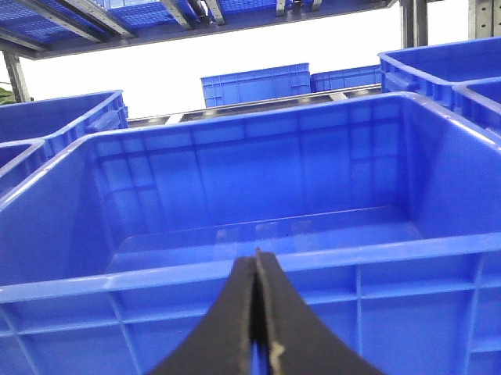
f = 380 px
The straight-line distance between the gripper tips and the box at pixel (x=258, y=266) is 0.6 inches.
